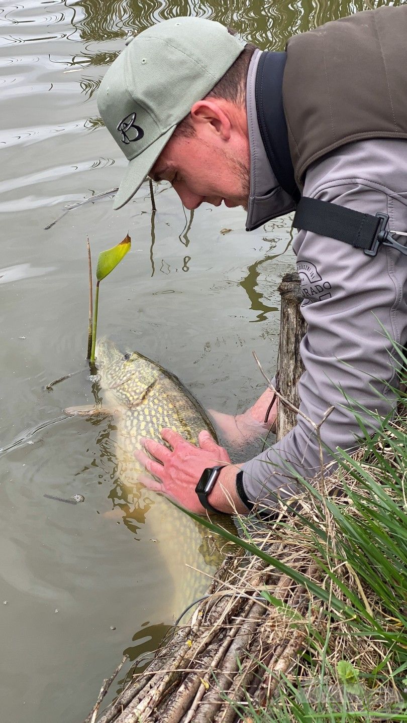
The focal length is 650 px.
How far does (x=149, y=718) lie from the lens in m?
1.74

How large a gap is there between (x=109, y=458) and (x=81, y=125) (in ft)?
15.0

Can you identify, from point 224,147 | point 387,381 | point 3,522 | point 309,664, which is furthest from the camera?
point 3,522

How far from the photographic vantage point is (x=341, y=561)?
6.00 feet

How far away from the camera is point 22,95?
7.45m

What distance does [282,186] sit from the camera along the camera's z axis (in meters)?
2.72

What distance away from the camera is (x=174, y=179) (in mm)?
2982

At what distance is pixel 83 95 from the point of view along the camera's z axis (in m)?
7.48

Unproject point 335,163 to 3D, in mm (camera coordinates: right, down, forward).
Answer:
(458, -684, 2248)

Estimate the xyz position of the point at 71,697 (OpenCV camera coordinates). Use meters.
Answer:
(-0.54, 1.38, 2.67)

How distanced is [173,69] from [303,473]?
1.74 meters

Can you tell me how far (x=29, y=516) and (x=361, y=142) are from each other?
2.44m

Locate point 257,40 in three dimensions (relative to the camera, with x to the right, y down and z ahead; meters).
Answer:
(0.72, -4.34, 8.79)

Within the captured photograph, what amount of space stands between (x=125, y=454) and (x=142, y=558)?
0.62 meters

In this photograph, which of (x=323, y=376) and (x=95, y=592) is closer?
(x=323, y=376)

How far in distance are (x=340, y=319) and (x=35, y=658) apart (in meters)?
1.95

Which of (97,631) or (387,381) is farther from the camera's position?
(97,631)

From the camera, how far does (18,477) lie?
3604mm

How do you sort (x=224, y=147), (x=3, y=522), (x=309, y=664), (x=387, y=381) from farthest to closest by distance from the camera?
(x=3, y=522) → (x=224, y=147) → (x=387, y=381) → (x=309, y=664)

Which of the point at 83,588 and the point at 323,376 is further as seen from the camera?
the point at 83,588

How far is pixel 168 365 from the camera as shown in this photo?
4.38m

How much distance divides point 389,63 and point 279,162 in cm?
54

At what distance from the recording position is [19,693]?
8.78 feet
